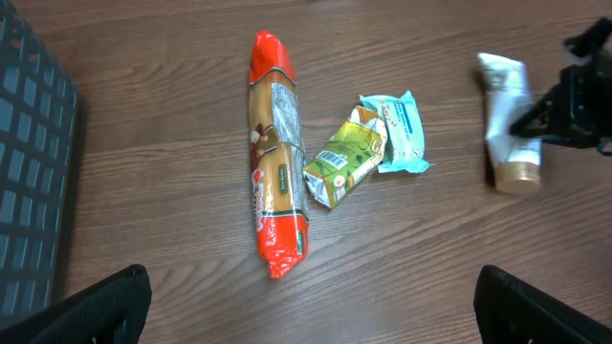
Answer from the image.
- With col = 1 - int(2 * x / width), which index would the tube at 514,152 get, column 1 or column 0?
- Column 0.
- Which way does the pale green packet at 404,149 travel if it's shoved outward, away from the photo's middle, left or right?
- Right.
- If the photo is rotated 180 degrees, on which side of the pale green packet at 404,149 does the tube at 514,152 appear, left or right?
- Left.
